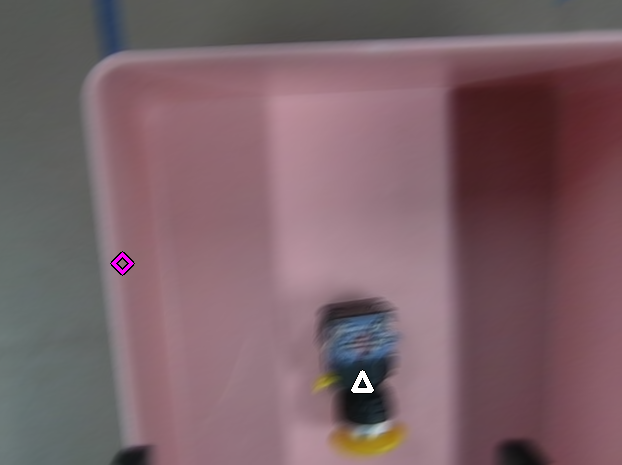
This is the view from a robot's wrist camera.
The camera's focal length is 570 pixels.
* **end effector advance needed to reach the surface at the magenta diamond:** 55 mm
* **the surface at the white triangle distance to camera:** 292 mm
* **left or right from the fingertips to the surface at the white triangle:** right
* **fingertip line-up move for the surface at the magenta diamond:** 70 mm to the left, then 49 mm up
